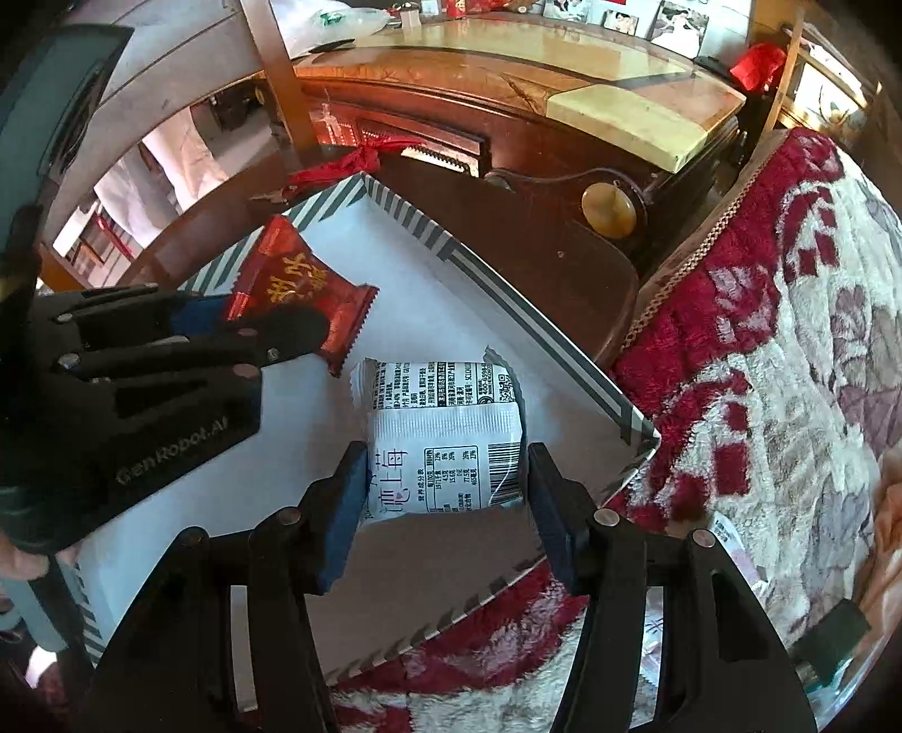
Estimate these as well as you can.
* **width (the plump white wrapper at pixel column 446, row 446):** 5.2 cm
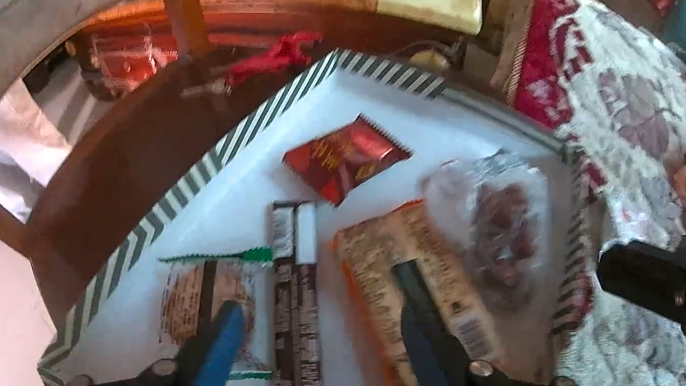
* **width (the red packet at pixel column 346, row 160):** 3.7 cm
